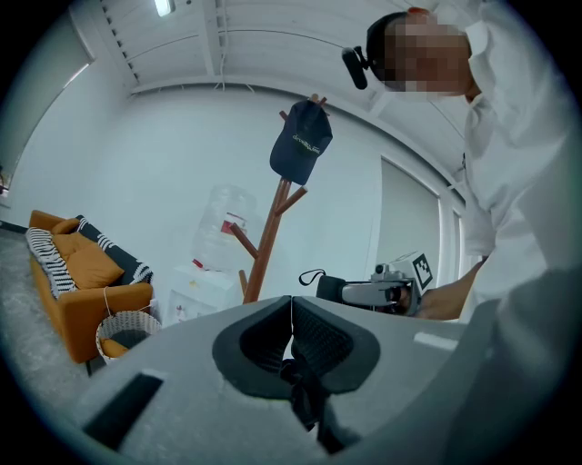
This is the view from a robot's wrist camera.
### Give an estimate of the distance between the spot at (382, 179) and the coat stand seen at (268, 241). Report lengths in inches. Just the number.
60.9

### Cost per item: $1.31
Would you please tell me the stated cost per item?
$1.31 per item.

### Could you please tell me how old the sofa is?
Can't tell from the photo.

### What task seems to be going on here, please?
Possibly handling a cap on a stand.

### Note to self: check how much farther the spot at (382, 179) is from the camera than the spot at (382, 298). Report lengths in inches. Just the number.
44.5

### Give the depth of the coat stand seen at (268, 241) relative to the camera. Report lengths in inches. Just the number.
12.2

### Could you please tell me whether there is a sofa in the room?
Yes, there is a sofa in the room.

